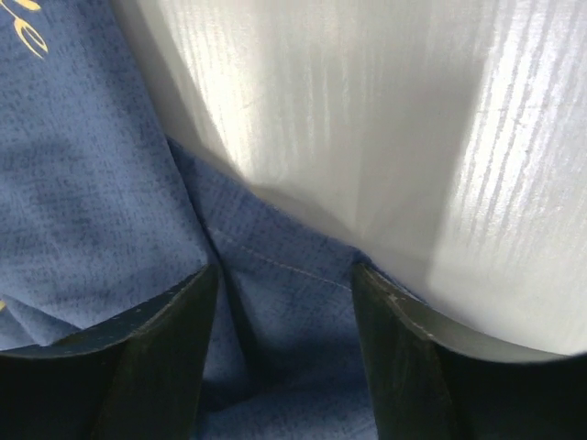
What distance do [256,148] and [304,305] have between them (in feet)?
0.219

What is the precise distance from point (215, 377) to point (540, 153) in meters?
0.144

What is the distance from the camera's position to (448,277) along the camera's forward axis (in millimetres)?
137

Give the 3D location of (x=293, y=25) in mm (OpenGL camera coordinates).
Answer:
(0, 59, -107)

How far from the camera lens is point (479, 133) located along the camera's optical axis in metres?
0.108

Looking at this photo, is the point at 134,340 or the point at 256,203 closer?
the point at 134,340

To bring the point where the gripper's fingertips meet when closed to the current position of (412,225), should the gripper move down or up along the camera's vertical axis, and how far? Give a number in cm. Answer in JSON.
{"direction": "up", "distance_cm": 1.9}

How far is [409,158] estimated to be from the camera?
4.63 inches

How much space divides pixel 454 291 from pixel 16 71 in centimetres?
18.1

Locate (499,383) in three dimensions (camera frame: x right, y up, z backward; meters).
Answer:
(0.029, -0.022, -0.049)

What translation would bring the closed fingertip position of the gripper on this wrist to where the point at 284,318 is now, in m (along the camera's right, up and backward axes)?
(0.000, -0.020, -0.003)

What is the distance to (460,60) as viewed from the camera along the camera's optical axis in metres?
0.099

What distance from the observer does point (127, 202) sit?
0.440ft

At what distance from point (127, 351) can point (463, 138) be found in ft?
0.350

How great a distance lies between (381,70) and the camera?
107 mm

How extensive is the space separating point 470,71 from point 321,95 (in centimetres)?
4.4

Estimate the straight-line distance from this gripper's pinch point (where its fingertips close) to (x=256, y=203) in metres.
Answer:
0.031

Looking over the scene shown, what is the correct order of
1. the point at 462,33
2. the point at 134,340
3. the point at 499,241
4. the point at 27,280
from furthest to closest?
the point at 27,280, the point at 499,241, the point at 462,33, the point at 134,340

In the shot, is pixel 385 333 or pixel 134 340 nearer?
pixel 134 340

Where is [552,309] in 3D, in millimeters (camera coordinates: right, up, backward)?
(96, -32, -131)

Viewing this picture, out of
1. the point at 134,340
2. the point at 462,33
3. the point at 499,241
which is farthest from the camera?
the point at 499,241

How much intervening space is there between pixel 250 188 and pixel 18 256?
9.7 cm

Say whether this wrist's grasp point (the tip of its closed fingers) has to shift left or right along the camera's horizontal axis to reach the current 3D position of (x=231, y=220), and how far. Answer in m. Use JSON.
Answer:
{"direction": "left", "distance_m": 0.021}

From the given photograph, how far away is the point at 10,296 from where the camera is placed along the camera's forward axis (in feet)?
0.500

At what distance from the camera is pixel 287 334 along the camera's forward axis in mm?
155

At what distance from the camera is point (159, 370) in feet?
0.282

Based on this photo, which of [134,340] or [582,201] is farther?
[582,201]
